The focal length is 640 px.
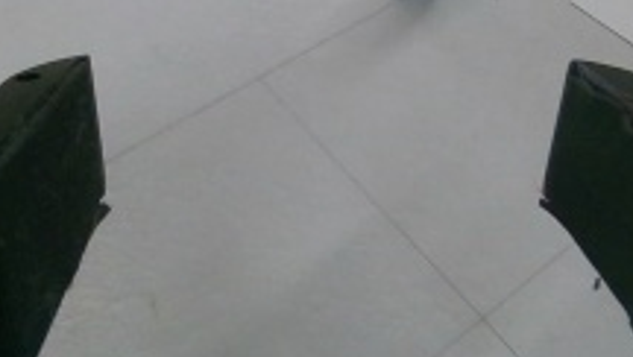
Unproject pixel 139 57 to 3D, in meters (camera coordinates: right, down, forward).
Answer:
(-0.054, -0.037, 0.191)

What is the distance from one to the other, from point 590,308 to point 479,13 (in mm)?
99

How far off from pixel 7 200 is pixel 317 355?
8.9cm

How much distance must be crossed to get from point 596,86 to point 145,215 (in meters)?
0.111

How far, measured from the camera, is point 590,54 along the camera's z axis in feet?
0.650

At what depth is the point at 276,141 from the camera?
6.95 inches

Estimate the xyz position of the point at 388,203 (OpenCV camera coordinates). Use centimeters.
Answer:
(1.8, 0.6, 16.8)

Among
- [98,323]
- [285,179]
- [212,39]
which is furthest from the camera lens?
[212,39]

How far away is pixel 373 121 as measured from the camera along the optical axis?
0.181 meters

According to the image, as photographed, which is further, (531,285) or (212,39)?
(212,39)

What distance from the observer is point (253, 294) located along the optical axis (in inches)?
6.03

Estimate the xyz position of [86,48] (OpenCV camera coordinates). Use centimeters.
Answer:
(-7.1, -4.0, 19.2)

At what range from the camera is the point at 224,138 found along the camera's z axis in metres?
0.176

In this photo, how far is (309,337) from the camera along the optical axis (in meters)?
0.148

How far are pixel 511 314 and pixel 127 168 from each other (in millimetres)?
104

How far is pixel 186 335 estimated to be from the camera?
5.78 inches

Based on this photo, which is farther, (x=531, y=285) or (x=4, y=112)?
(x=531, y=285)

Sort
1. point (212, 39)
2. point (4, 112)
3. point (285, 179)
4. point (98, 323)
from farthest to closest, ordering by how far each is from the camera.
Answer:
point (212, 39) → point (285, 179) → point (98, 323) → point (4, 112)

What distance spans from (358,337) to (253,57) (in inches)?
3.57

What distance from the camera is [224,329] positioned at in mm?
148

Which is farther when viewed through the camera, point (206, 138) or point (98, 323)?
point (206, 138)

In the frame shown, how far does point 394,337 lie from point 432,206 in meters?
0.037

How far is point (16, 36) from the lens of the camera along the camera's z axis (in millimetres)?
193
